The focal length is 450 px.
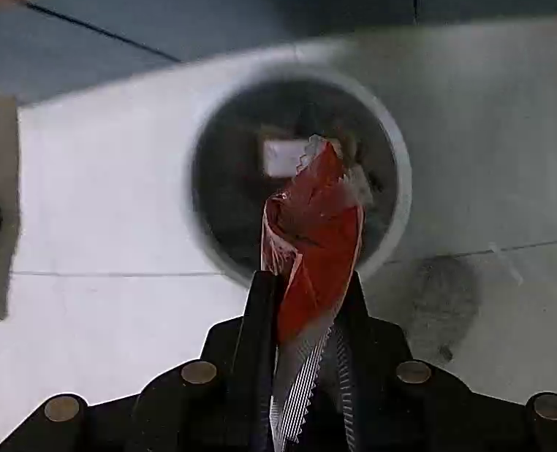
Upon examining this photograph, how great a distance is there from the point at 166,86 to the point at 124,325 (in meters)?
0.488

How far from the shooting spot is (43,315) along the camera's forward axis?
37.56 inches

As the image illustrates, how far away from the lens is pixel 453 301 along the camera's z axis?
0.689 meters

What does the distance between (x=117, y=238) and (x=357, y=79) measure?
0.547 metres

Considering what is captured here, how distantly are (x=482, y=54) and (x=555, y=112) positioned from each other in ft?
0.510

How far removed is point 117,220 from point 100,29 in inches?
18.94

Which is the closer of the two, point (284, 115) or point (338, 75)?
point (338, 75)

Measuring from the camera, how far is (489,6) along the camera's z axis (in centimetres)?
47.6

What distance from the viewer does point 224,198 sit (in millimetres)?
562

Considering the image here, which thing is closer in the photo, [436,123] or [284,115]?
[284,115]

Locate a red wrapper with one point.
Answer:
(319, 236)

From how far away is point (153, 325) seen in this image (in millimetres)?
862

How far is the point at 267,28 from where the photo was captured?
1.726 feet

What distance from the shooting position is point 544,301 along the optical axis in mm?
656

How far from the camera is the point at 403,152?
419mm

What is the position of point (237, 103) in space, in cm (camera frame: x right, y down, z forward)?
(-4.8, -14.0, 50.1)

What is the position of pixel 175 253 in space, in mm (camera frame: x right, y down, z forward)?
(-193, 54, 822)

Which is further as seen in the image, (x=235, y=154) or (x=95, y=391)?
(x=95, y=391)
